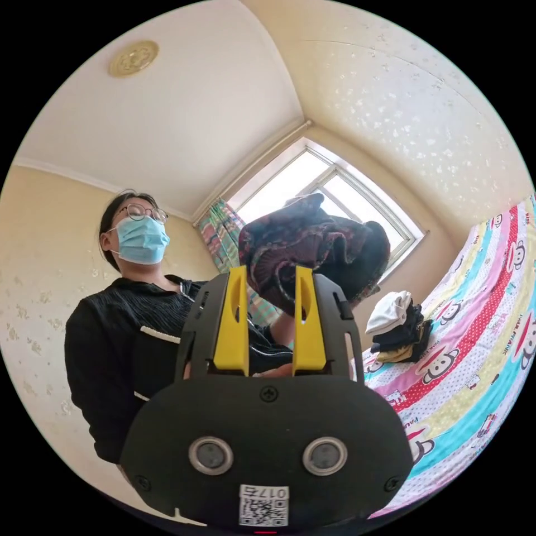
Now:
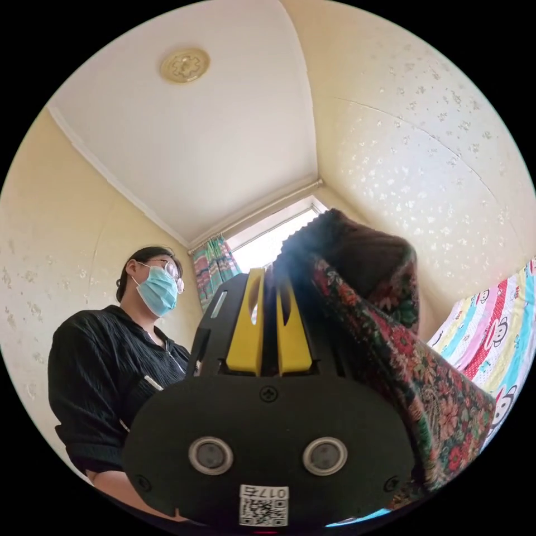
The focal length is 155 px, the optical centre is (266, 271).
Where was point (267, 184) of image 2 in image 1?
[253, 136]
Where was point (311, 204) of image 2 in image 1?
[305, 146]
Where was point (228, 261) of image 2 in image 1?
[234, 221]
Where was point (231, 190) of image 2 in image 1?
[218, 152]
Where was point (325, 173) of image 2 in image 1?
[311, 113]
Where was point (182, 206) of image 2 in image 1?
[174, 183]
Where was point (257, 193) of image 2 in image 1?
[245, 148]
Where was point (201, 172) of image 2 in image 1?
[183, 143]
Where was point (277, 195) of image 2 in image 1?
[267, 144]
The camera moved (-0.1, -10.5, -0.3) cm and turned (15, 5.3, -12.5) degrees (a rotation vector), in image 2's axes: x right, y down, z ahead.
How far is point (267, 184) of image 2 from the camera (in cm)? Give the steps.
In image 1: (253, 136)
Lens distortion: too large to triangulate
Depth ≈ 220.3 cm
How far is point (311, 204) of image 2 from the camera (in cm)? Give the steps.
In image 1: (305, 146)
Lens distortion: too large to triangulate
Depth ≈ 248.5 cm
